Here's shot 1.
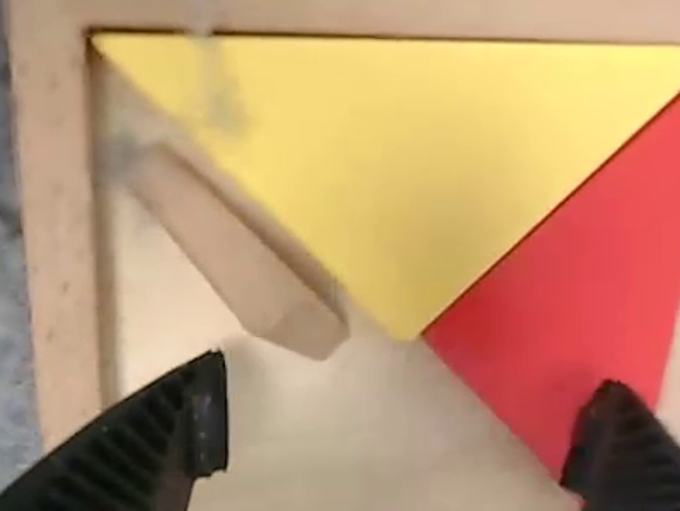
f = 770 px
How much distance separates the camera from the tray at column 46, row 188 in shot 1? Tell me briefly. Close to 10.8cm.
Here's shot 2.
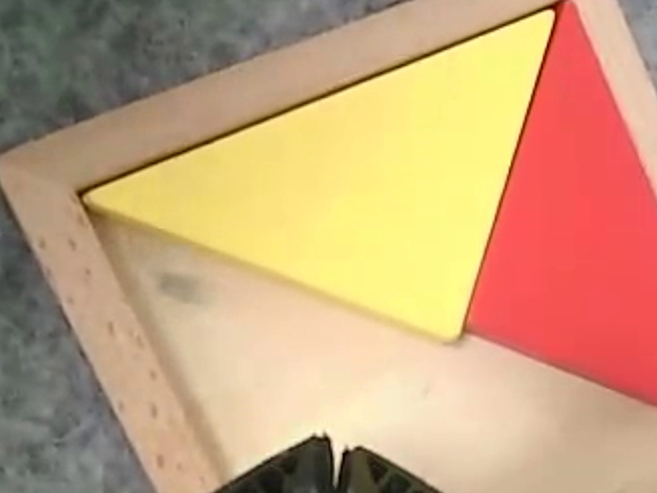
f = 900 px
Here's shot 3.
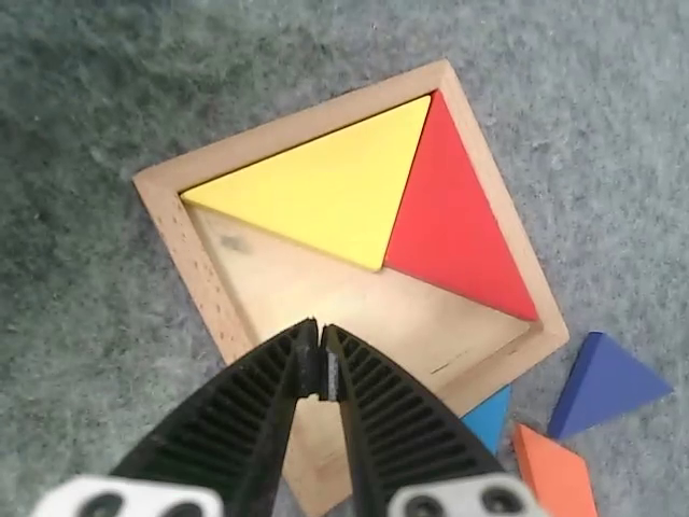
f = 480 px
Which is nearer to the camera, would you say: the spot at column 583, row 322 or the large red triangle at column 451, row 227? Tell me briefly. Looks like the large red triangle at column 451, row 227.
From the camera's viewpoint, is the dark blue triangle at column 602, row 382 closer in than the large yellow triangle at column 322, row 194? No.
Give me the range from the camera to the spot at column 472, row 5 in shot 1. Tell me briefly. The depth is 11.7cm.
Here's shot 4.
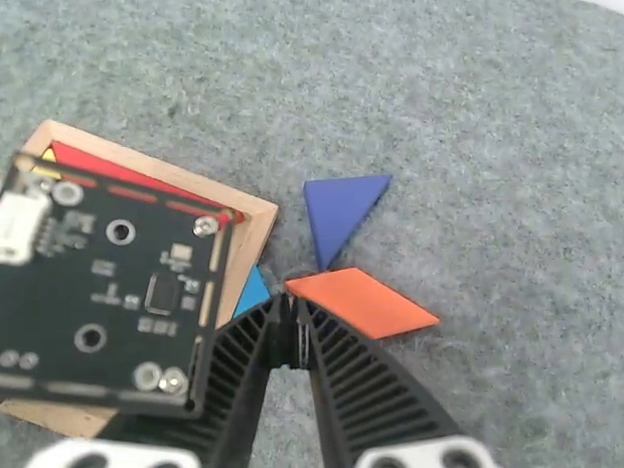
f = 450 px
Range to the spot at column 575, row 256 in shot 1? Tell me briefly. Looks like 13.3cm.
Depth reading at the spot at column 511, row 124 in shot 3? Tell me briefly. Its depth is about 20.3cm.
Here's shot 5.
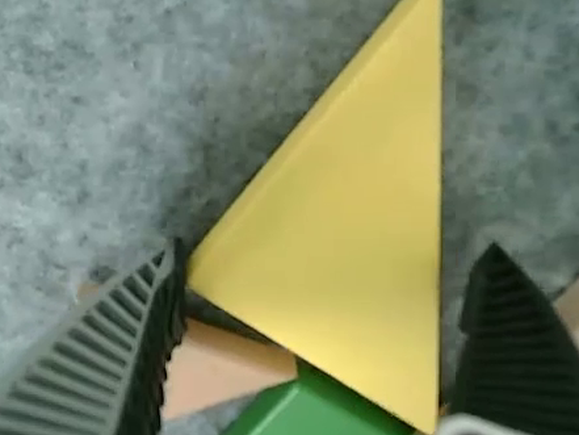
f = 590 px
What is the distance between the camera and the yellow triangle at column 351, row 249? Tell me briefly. I'd say 11.6cm.
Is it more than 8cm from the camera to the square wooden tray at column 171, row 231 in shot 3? Yes.
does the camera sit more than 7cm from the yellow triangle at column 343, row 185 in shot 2 Yes.
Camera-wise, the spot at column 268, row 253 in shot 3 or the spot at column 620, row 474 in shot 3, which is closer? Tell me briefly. The spot at column 268, row 253 in shot 3, I think.
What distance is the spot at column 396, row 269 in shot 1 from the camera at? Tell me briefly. 12.6cm.
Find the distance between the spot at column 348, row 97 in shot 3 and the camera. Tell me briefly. 17.3cm.
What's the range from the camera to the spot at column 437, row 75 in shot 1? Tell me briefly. Approximately 11.8cm.
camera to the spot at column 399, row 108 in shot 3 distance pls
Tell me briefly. 17.6cm.
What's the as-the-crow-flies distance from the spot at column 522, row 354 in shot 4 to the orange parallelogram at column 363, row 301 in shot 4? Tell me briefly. It's about 8.6cm.
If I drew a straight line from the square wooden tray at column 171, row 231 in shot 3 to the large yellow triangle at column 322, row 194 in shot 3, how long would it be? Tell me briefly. 4.9cm
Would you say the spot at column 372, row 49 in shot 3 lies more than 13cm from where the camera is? Yes.
